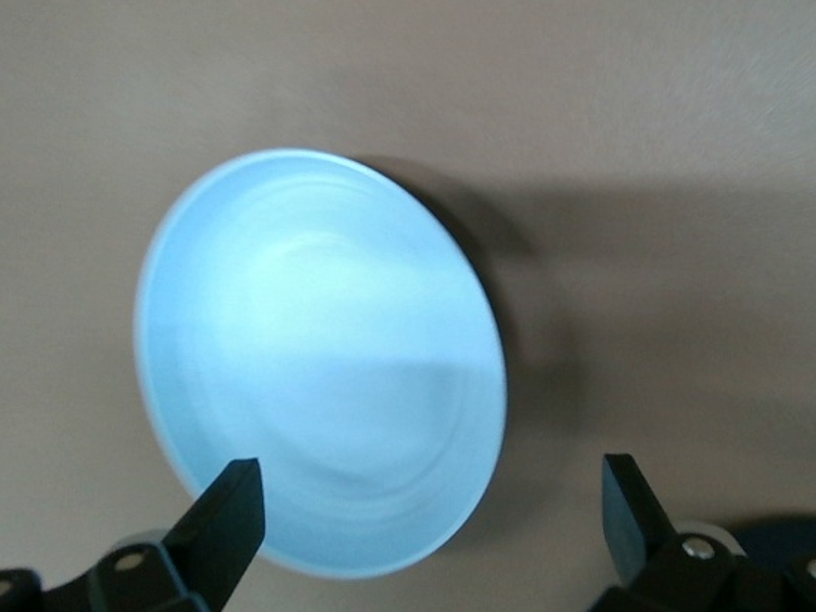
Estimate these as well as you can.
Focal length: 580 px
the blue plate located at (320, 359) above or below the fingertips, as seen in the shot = above
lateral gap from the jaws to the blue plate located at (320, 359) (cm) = left: 6.4
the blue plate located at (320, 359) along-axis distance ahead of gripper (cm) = 12.7
